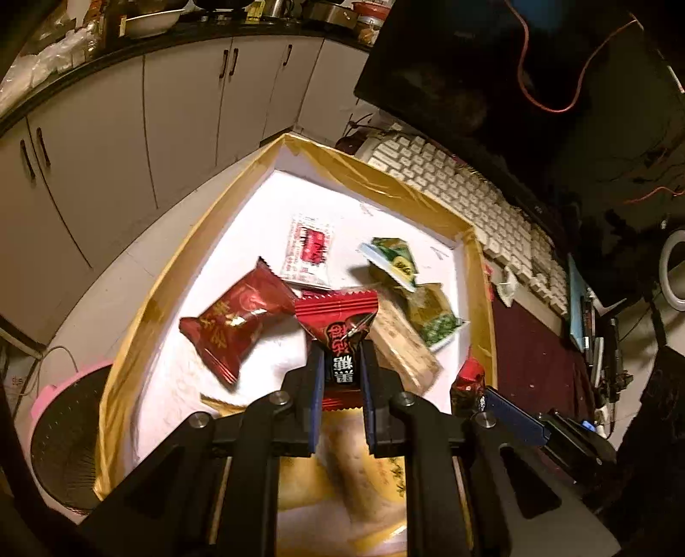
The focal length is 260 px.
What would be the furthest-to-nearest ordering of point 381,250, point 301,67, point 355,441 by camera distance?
point 301,67 > point 381,250 > point 355,441

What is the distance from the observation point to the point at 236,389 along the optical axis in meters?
0.137

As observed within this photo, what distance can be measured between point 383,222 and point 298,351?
0.519 ft

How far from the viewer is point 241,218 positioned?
0.199 metres

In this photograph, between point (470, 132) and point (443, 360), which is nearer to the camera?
point (443, 360)

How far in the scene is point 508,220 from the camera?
33.0cm

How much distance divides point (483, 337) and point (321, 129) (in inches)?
65.97

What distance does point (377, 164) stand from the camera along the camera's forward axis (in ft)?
0.903

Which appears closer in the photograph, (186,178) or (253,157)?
(186,178)

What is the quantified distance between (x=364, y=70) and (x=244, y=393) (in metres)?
0.411

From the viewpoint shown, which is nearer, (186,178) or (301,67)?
(186,178)

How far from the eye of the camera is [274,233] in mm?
204

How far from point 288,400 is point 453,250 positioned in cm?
25.9

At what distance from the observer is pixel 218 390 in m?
0.132

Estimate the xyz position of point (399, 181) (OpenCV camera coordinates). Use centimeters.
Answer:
(5.9, -10.0, 24.3)

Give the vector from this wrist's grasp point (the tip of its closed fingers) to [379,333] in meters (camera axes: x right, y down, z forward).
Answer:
(0.027, -0.001, 0.039)

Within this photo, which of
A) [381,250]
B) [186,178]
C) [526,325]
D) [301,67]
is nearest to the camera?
[381,250]

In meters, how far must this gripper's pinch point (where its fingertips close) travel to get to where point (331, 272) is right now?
0.086

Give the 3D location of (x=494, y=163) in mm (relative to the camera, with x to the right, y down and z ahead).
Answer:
(236, -182, 322)

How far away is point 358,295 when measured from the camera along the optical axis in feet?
0.386

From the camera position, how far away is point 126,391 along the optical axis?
9.1 cm

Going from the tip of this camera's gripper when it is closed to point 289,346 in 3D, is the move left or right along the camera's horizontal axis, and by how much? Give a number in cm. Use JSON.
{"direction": "left", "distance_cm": 3.2}

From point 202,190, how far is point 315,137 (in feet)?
2.825

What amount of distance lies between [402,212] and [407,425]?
234 millimetres

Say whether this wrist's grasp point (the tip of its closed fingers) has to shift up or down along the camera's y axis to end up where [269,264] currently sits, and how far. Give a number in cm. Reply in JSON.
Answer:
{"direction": "up", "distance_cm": 4.8}

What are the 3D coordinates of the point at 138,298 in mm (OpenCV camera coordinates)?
(-742, 59, 765)

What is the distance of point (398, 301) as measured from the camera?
210mm
